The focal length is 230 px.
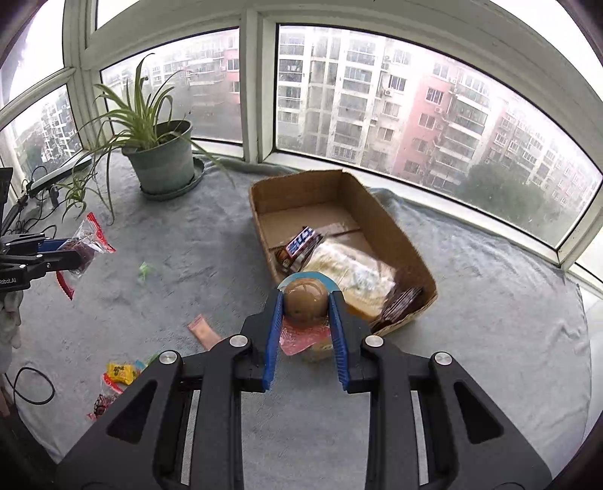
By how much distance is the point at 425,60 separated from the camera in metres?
0.260

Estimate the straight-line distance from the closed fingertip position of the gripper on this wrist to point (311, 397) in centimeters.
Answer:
15.0

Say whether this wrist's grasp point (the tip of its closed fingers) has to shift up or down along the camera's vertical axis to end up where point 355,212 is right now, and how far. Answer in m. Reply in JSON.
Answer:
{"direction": "up", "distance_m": 0.079}

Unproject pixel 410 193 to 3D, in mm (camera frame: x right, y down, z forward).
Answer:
(217, -90, 429)

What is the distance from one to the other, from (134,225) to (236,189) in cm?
21.0

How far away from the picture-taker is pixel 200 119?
0.483 meters

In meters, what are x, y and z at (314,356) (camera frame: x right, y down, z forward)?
(0.011, 0.114, 0.205)

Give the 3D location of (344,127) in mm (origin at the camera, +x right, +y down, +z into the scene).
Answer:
(80, -215, 409)

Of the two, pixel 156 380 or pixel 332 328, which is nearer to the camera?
pixel 156 380

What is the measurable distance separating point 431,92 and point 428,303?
1.133ft

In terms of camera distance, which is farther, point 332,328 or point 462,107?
point 462,107

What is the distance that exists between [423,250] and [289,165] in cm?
30.7

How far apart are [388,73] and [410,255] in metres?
0.306

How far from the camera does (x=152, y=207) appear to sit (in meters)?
0.379

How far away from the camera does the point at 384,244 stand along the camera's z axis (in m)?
0.319

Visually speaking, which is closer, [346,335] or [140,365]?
[346,335]

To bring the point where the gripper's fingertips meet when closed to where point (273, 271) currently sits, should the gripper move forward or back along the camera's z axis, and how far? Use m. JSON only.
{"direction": "forward", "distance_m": 0.106}

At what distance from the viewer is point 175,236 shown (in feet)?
1.103

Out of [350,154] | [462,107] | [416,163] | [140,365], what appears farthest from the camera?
[350,154]

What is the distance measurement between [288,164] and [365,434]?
471 mm

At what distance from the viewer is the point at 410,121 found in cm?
35.4

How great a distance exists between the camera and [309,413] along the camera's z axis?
0.624 ft

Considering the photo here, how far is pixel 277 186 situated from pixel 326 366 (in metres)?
0.263

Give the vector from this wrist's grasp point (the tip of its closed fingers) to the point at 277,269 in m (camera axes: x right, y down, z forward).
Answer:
(-0.035, 0.005, 0.173)

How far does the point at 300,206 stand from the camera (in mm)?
393

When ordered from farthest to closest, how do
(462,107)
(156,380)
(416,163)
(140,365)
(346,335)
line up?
(416,163) > (462,107) > (140,365) > (346,335) > (156,380)

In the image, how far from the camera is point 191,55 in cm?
35.9
